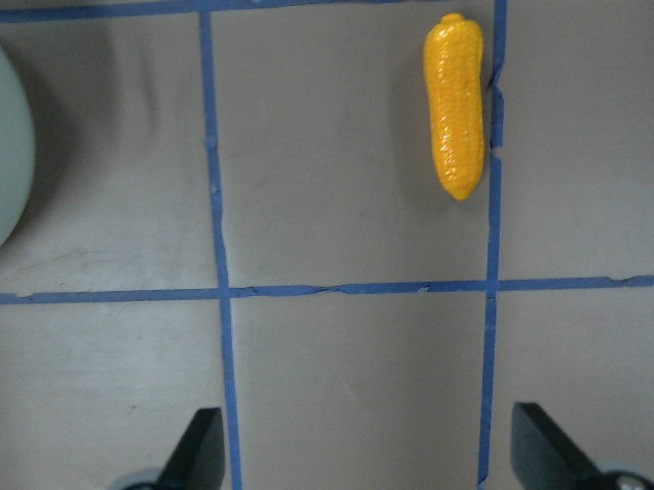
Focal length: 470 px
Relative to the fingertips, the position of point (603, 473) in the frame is lower.
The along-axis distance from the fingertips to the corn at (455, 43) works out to 20.1 centimetres.
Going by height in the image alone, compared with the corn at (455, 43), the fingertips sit lower.
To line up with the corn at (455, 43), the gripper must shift right.
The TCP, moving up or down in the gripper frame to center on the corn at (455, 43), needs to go 18.8 centimetres up.
